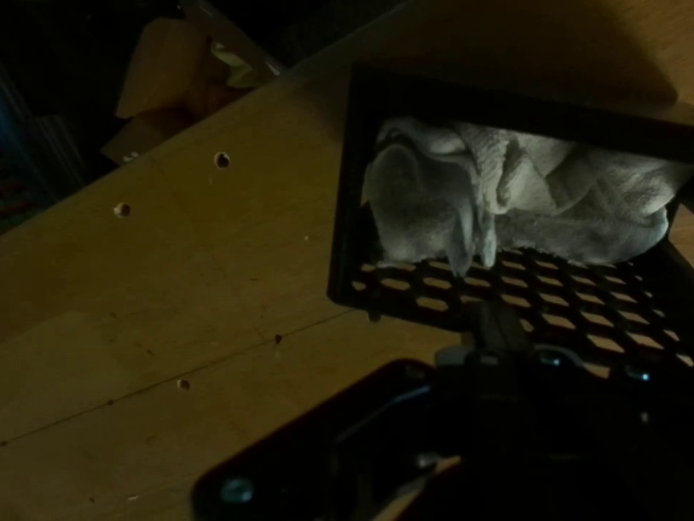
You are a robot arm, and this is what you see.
The actual distance between the point at (66, 323) and the point at (395, 161) is close to 32.8 cm.
The depth at the point at (54, 453) is 46.6 cm.
Looking through the camera, the point at (66, 323) is about 40.8 cm away.
The camera sees the point at (258, 325) at a depth of 36.3 cm.
Comparing the point at (473, 36) with the point at (395, 161), the nearer to the camera is the point at (395, 161).
